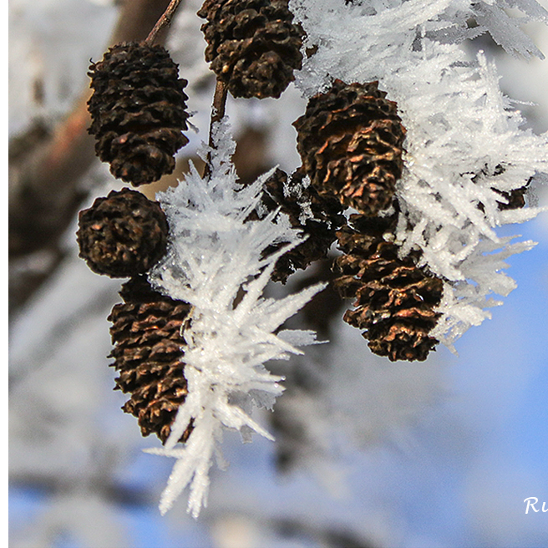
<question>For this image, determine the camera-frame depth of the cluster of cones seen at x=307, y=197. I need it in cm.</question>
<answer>It's about 11.8 cm away.</answer>
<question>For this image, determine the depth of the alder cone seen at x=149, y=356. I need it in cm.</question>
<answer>It's about 11.4 cm away.</answer>
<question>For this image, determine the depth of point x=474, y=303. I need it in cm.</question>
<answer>It's about 11.6 cm away.</answer>
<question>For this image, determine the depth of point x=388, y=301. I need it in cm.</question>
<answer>It's about 11.2 cm away.</answer>
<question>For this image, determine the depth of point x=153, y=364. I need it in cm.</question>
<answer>It's about 11.3 cm away.</answer>
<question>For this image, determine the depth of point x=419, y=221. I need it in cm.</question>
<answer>It's about 11.4 cm away.</answer>
